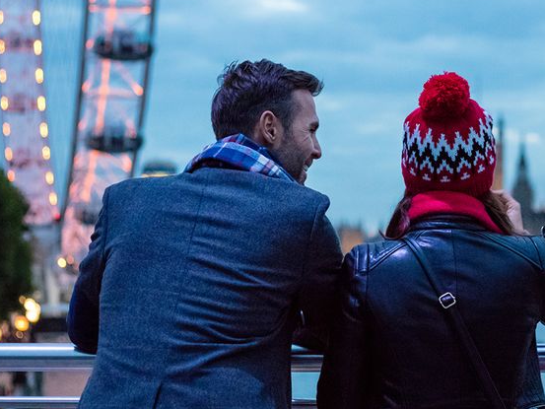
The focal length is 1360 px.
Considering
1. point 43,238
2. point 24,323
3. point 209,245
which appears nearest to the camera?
point 209,245

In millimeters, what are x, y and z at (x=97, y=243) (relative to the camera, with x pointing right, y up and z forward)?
(-298, -67, 2348)

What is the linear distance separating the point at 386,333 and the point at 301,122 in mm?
389

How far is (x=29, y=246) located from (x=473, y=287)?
32055 mm

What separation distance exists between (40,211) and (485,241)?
4796 centimetres

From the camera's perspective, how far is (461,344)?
2221 millimetres

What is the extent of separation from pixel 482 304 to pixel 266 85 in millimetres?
518

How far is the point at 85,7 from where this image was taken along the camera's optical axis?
124 ft

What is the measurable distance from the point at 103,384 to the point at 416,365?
51cm

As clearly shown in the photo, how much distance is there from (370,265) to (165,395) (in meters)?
0.42

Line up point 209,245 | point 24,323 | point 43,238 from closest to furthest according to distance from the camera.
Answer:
point 209,245, point 24,323, point 43,238

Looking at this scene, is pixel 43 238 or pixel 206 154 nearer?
pixel 206 154

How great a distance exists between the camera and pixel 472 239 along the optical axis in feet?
7.46

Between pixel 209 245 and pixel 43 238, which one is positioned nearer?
pixel 209 245

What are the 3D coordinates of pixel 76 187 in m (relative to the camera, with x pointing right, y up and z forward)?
(-6.08, 0.52, 42.85)

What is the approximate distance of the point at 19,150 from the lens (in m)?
44.2

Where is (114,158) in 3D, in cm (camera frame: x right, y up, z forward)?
(-482, 142, 4220)

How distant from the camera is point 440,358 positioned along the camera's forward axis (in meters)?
2.24

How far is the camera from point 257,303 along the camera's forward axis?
2173 mm

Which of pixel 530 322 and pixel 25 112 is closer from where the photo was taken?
pixel 530 322

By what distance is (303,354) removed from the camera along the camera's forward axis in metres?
2.70

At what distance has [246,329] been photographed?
7.10 ft

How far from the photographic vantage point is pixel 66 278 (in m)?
50.0
